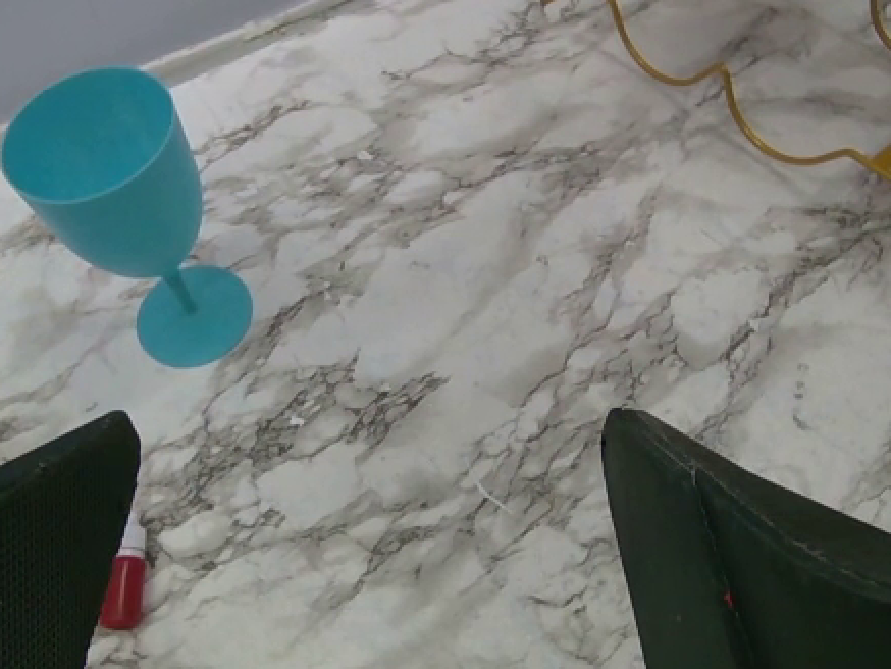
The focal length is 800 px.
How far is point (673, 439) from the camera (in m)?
0.12
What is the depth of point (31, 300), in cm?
52.3
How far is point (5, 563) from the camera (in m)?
0.10
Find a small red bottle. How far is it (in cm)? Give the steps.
Position in the image: (123, 604)
Endpoints: (118, 628), (142, 527)
Size in the image = √((142 − 118)² + (628 − 527)²) = 104 px
Real size ≈ 5.2 cm
Distance = focal length × real size / size in the image = 800 × 5.2 / 104 = 40.0 cm
